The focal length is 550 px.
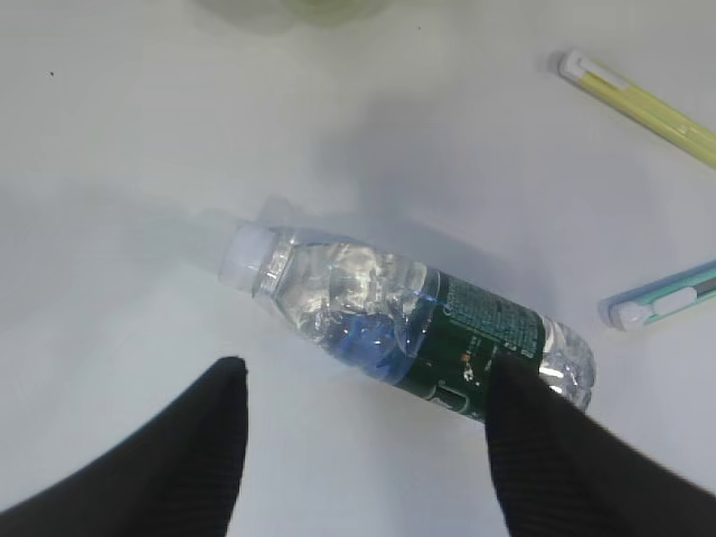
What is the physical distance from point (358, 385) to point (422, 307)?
7.3 centimetres

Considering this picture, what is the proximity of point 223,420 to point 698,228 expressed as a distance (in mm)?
321

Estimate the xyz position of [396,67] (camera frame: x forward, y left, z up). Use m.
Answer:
(0.310, -0.021, 0.103)

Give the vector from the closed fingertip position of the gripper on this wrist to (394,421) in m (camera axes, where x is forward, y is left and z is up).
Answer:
(0.174, -0.017, -0.060)

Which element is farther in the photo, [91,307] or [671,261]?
[671,261]

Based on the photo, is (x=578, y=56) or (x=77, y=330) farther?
(x=578, y=56)

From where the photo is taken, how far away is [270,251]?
0.253 m

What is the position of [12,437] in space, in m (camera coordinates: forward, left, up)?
(0.270, 0.169, -0.092)

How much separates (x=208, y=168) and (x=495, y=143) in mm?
160

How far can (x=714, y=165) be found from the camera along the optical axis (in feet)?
1.071

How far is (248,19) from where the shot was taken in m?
0.302

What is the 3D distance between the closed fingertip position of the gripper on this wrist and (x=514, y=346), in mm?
143

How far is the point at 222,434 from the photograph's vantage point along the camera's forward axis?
0.324ft

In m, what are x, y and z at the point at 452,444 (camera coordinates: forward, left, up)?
(0.297, -0.051, -0.105)

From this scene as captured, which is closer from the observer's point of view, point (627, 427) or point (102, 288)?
point (102, 288)

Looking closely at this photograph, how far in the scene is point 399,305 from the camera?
0.808ft

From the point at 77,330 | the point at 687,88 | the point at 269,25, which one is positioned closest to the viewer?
the point at 77,330

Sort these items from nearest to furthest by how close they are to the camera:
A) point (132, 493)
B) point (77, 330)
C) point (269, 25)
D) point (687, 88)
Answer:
point (132, 493) < point (77, 330) < point (269, 25) < point (687, 88)

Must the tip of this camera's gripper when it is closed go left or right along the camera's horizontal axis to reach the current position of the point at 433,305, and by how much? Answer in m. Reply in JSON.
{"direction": "right", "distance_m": 0.031}

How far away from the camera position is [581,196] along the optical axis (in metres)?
0.318

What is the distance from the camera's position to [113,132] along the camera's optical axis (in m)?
0.288

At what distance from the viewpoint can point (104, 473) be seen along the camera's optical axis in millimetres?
74

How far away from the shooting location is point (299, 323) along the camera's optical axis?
0.255m

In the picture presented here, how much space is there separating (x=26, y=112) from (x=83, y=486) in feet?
0.884

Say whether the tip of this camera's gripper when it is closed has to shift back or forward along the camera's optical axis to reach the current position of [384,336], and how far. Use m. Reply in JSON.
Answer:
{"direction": "forward", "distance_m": 0.124}

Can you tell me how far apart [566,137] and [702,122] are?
0.281ft

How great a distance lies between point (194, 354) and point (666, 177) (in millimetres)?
285
